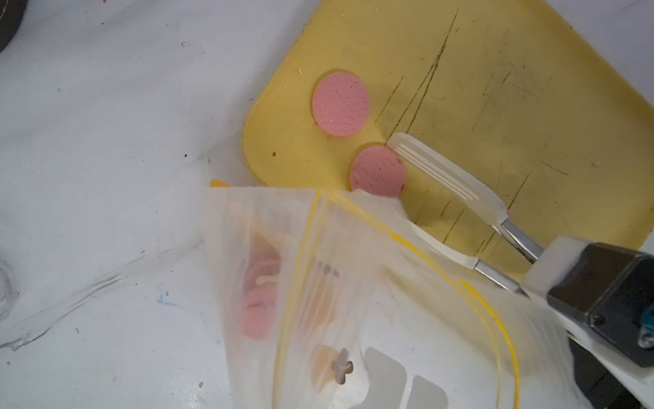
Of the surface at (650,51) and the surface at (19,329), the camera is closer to the surface at (19,329).
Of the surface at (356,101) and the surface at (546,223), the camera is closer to the surface at (356,101).
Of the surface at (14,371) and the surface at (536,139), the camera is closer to the surface at (14,371).
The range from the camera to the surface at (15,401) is 0.229 m.
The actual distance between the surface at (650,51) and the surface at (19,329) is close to 0.524 m.
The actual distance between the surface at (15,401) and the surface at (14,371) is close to 0.022 m.
